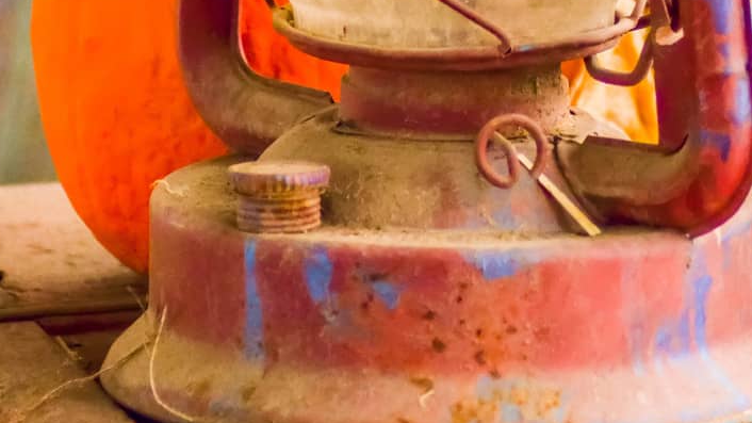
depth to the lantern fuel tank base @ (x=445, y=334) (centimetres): 88
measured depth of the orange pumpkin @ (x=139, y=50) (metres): 1.04
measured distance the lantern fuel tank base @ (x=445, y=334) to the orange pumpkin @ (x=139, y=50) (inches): 7
